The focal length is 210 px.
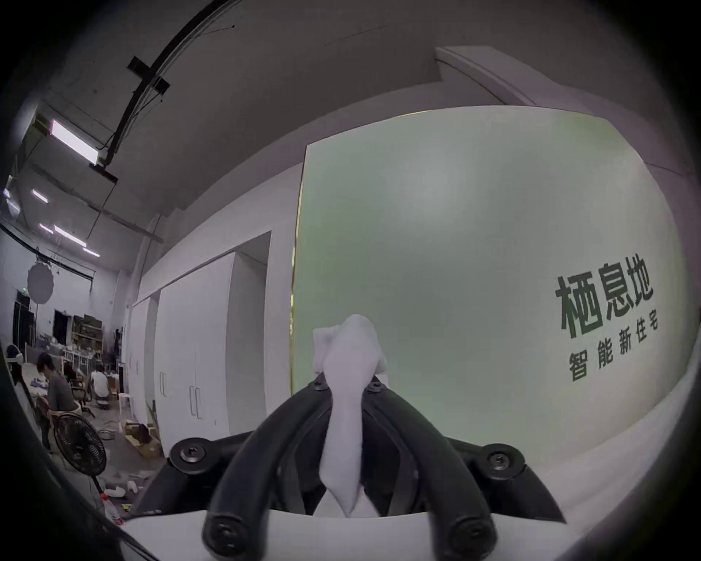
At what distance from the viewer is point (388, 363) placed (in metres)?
0.260

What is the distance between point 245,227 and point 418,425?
168.6cm

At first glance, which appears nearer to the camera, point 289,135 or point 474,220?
point 474,220

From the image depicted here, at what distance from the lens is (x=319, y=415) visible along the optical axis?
7.1 cm

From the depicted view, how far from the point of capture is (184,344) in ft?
4.677

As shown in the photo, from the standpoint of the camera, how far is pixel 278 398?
829 mm

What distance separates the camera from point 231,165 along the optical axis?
127.79 inches

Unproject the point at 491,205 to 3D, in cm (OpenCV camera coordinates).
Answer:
(22.8, -12.4, 27.3)

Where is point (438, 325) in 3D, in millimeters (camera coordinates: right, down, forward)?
(115, 57, 254)

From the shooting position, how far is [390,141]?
39.3 centimetres

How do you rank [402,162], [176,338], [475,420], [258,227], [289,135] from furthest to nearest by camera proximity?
[289,135] → [176,338] → [258,227] → [402,162] → [475,420]

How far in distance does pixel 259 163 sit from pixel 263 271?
8.341ft

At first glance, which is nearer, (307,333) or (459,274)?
(459,274)

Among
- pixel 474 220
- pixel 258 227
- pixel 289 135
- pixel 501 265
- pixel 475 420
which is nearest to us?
pixel 475 420

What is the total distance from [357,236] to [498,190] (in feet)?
0.861

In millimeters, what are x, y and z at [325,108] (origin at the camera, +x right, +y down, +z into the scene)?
(-416, -2834, 2616)

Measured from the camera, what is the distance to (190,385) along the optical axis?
125.7cm

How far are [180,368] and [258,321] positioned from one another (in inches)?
40.29

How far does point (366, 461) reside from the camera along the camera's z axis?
0.218 ft

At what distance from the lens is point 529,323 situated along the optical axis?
0.206 meters

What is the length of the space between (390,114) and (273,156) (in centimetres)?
191.6

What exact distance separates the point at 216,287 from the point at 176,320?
0.830m

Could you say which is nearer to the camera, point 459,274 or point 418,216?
point 459,274
